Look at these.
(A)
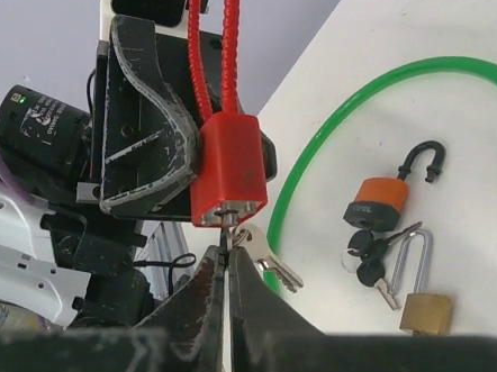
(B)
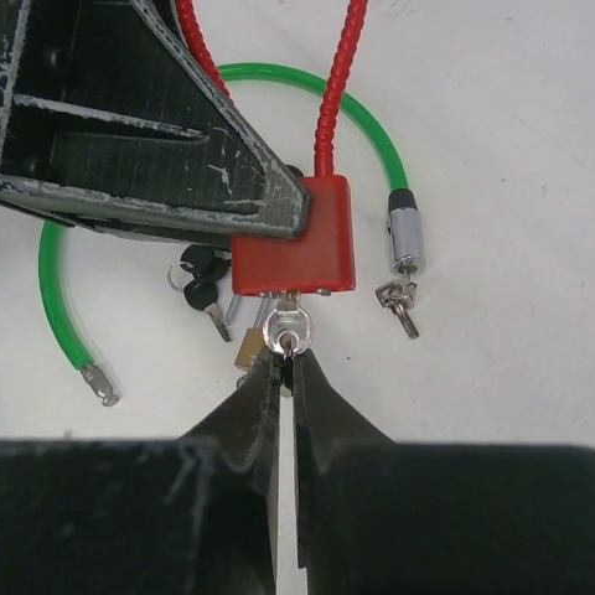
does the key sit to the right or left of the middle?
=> left
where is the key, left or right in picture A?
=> right
